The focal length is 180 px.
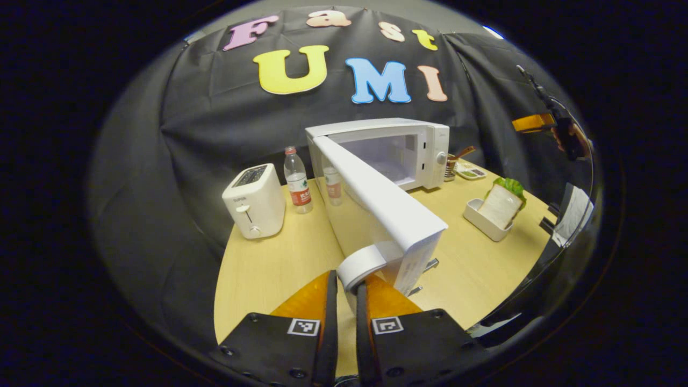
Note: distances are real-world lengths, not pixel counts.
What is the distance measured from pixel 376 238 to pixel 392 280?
0.04m

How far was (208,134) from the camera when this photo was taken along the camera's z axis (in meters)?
0.52

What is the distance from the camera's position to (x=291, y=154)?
469mm

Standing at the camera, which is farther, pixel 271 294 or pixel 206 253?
pixel 206 253

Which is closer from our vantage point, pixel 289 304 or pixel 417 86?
pixel 289 304

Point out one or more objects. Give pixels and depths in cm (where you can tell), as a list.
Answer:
- table (269, 269): 34.1 cm
- sandwich tray (489, 226): 33.2 cm
- water bottle (297, 181)
- white toaster (254, 200): 37.7 cm
- white microwave (393, 150): 64.6 cm
- white door handle (363, 260): 12.5 cm

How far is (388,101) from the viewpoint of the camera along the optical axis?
2.471ft

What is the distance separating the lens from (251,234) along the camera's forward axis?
414 mm

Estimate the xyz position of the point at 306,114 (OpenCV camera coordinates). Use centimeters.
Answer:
(-16.4, -40.9, 65.6)

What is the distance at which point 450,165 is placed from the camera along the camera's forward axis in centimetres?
59.8

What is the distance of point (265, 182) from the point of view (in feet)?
1.32

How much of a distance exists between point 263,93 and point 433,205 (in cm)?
82.2

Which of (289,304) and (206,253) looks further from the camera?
(206,253)

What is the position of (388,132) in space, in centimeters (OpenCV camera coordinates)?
(12.3, -20.2, 43.4)

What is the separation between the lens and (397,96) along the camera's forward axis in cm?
75.2

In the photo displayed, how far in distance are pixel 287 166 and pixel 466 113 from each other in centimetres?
122.1

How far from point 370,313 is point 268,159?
750mm

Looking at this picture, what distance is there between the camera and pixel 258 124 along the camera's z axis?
599 millimetres
